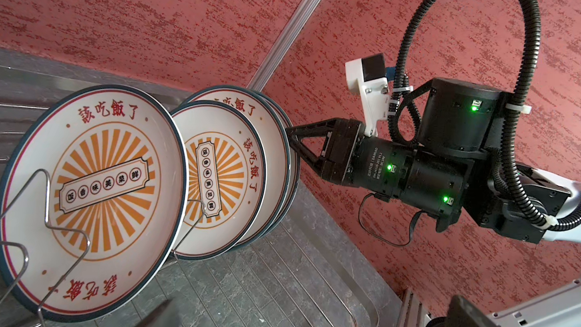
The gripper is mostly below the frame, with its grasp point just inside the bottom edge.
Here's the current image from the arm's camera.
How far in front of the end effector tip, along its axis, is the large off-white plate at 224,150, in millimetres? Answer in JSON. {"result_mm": 244}
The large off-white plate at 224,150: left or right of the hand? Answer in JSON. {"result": "left"}
